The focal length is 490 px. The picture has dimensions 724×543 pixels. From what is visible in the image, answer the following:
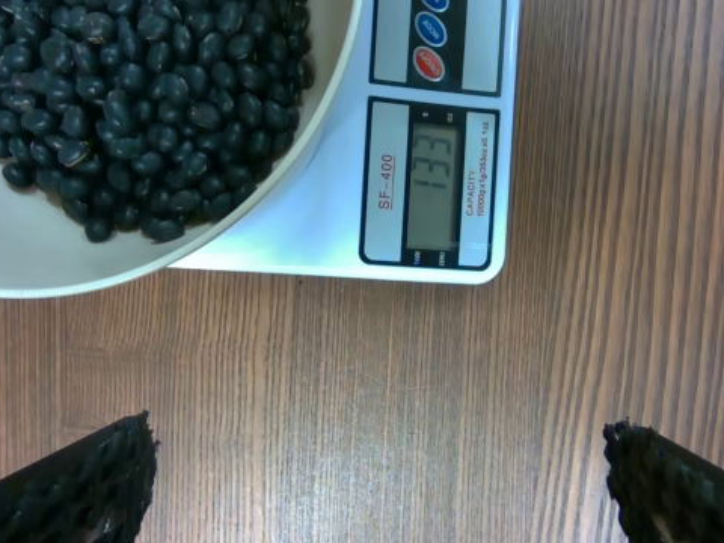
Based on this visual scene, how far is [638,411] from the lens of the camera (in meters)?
0.22

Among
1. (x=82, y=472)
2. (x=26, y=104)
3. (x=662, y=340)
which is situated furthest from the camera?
(x=662, y=340)

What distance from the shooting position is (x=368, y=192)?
7.83 inches

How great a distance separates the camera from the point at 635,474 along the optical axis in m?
0.09

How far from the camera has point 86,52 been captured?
0.540 ft

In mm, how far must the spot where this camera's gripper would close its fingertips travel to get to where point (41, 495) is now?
56

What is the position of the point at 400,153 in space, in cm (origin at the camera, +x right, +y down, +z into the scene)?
(1.6, -4.8, 19.9)

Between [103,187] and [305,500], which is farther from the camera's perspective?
[305,500]

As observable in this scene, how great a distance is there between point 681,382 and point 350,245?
0.17 m

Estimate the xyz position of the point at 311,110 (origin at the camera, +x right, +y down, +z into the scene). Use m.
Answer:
(-0.017, -0.055, 0.170)

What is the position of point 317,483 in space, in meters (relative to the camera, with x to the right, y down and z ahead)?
(-0.020, 0.097, 0.225)

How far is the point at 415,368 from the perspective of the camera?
22.1cm

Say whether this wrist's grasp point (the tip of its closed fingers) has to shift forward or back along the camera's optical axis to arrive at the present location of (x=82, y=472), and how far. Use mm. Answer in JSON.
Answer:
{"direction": "back", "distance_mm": 18}

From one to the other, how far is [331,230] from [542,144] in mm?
104

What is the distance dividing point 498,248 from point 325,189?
76 millimetres

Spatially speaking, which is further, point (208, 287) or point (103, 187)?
point (208, 287)

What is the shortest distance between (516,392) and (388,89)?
0.473ft

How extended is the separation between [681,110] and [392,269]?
152mm

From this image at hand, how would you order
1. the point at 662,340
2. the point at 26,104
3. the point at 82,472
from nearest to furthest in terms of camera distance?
the point at 82,472 < the point at 26,104 < the point at 662,340

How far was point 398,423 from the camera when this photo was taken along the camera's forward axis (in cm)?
22.3

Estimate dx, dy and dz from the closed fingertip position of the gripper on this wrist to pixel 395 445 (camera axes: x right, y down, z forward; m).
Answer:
(0.010, 0.046, 0.128)

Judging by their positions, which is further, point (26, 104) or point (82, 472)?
point (26, 104)

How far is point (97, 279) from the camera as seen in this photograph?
12.0cm

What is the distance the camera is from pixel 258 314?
22.3 cm

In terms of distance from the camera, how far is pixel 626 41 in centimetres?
21.3

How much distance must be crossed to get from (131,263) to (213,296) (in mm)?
89

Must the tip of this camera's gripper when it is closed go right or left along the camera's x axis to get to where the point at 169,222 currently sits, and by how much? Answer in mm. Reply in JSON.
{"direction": "left", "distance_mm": 71}
